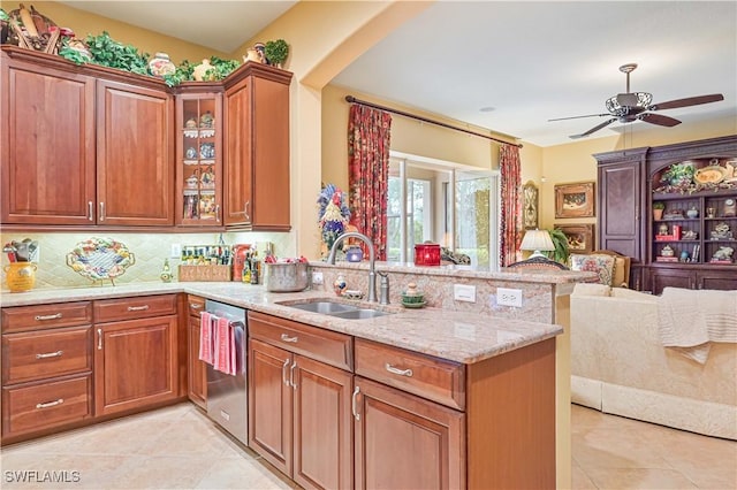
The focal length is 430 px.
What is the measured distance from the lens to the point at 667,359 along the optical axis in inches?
119

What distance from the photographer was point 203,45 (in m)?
4.19

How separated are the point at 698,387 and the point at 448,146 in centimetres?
417

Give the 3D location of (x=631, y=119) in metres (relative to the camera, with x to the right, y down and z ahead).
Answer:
(2.70, -1.29, 4.41)

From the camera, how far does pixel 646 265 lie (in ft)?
20.8

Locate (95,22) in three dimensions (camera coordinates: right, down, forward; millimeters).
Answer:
(-2292, -1867, 3605)

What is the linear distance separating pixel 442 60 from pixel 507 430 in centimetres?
357

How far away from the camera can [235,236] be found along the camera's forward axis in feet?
13.8

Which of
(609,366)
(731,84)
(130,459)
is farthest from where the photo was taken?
(731,84)

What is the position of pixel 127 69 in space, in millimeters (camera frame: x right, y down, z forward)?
(-1936, -1409, 3453)

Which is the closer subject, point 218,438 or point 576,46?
point 218,438

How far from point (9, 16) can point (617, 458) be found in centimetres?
499

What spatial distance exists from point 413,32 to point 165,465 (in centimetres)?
366

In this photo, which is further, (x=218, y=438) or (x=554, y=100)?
(x=554, y=100)

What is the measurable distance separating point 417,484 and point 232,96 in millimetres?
3187

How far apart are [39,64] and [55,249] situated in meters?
1.39

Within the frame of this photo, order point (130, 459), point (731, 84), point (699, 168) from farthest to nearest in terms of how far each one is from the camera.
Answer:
point (699, 168)
point (731, 84)
point (130, 459)

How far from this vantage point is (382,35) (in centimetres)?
309

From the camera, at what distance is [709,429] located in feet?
9.50

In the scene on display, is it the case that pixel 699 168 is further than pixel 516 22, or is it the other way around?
pixel 699 168

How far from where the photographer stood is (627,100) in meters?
4.07

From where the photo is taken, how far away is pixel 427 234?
6.40 meters

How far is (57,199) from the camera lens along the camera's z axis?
316 cm
